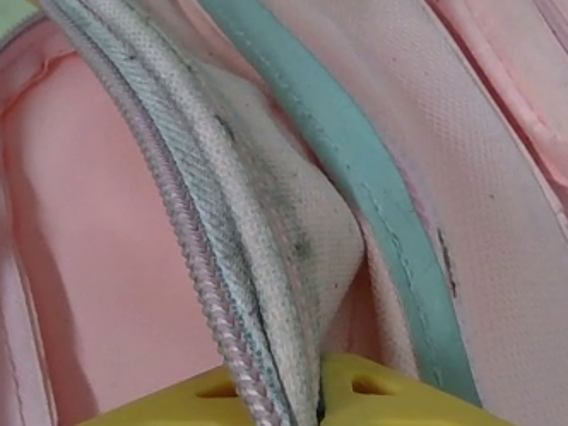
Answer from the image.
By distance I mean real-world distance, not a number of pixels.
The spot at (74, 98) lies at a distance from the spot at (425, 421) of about 13.5 cm.
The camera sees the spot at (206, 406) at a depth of 7.8 cm.
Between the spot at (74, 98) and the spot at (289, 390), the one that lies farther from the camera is the spot at (74, 98).
